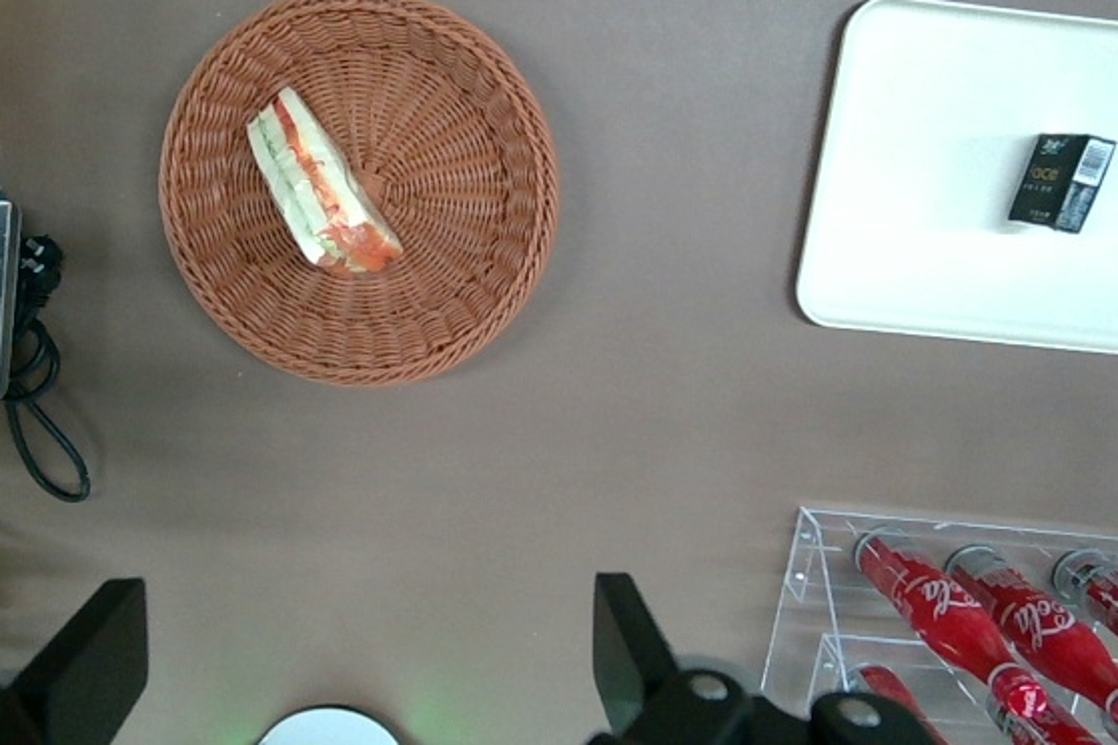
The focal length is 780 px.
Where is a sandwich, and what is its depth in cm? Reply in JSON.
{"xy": [323, 181], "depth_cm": 51.3}
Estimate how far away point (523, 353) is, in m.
0.655
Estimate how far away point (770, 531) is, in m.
0.691
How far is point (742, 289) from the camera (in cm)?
64.7
